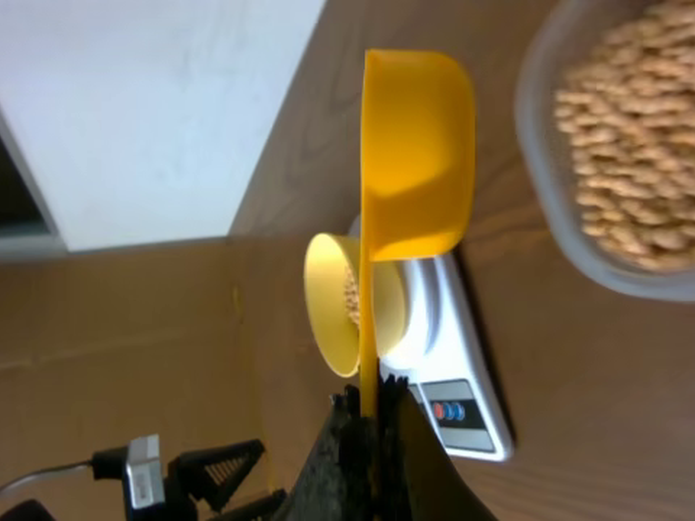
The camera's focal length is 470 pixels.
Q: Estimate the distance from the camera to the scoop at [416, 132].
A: It's about 0.115 metres away.
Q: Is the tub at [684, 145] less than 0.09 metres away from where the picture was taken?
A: No
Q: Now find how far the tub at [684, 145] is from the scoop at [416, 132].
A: Around 0.113 metres, point to point.
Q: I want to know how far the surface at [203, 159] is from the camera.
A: Roughly 0.800 metres.
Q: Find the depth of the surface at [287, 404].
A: Close to 0.865 metres.
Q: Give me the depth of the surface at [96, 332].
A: 1.031 metres.
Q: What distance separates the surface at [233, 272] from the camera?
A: Looks like 1.156 metres.
